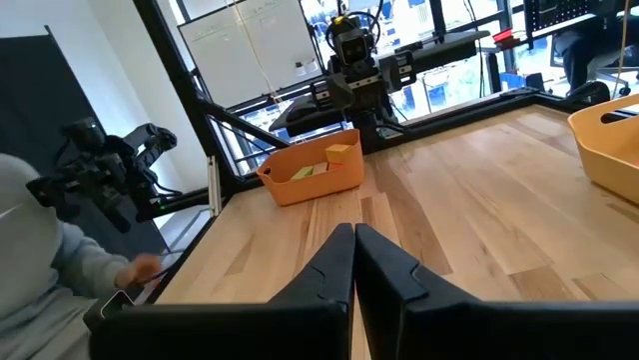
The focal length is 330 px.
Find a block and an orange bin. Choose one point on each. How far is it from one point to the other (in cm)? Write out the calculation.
Block: pixel (335, 150), depth ≈ 63.5 cm
Orange bin: pixel (292, 191), depth ≈ 61.1 cm
Offset across the image ≈ 11.4 cm
Depth offset = 63.5 - 61.1 = 2.4 cm
Total distance = √(offset across the image² + depth offset²) = √(11.4² + 2.4²) = 11.6 cm
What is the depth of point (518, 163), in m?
0.493
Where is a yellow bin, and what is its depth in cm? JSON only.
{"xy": [606, 140], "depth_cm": 39.4}
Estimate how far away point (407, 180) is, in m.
0.566
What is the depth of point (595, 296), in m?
0.261
